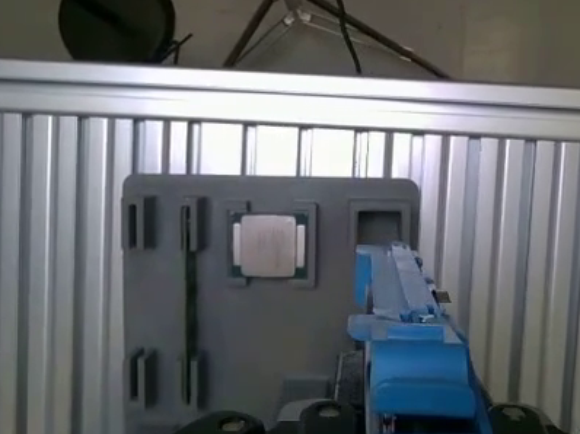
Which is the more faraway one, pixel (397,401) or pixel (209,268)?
pixel (209,268)
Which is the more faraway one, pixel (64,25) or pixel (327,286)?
pixel (64,25)
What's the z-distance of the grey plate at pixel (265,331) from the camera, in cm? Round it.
41
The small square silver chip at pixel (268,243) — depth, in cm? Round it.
40
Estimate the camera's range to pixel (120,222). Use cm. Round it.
42
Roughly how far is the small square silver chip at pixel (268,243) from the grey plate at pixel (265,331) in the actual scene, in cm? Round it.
6
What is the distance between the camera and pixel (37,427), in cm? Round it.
44
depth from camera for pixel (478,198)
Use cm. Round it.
40
